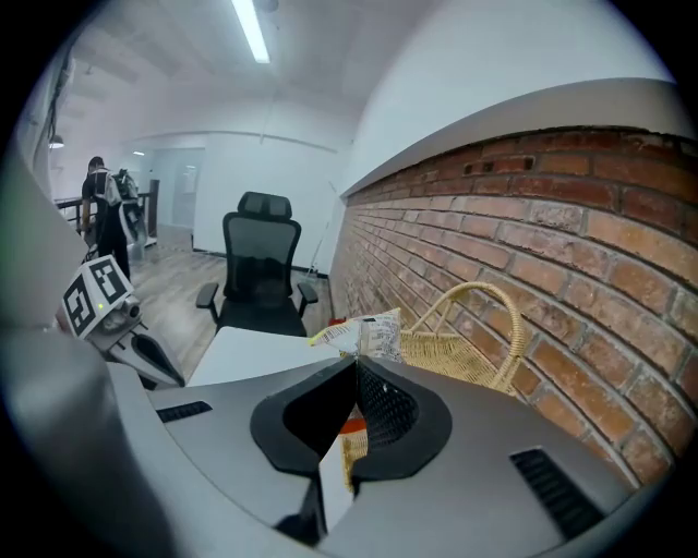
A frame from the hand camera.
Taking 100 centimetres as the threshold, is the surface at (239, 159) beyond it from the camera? Yes
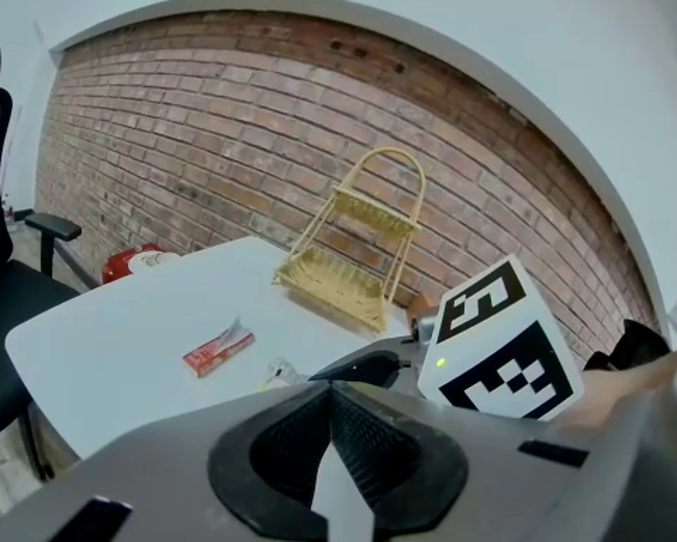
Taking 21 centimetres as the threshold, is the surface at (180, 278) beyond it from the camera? Yes
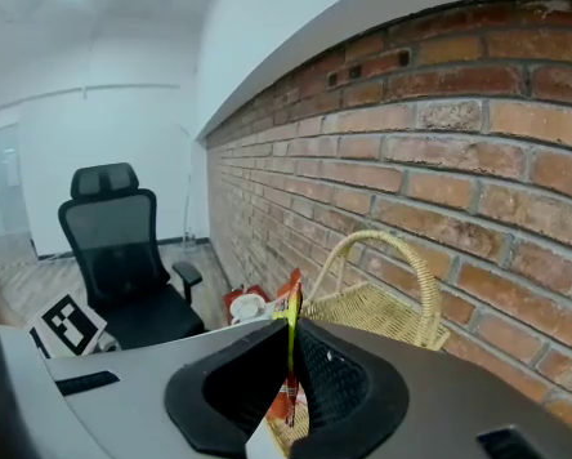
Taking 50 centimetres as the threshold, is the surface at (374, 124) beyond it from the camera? No
